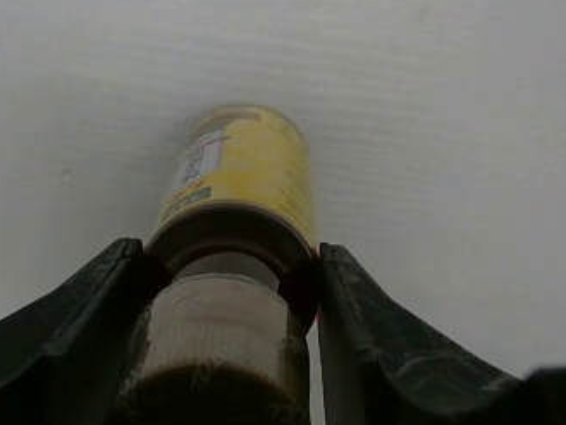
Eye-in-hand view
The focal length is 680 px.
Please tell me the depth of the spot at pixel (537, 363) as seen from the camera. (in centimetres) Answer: 29.1cm.
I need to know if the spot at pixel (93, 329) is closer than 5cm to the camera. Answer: No.
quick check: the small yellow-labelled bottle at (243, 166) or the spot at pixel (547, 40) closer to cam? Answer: The small yellow-labelled bottle at (243, 166).
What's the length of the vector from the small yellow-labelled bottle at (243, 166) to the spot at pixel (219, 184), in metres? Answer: 0.016m.
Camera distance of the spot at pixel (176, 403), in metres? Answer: 0.097m.
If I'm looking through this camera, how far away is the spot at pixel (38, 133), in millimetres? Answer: 248mm.
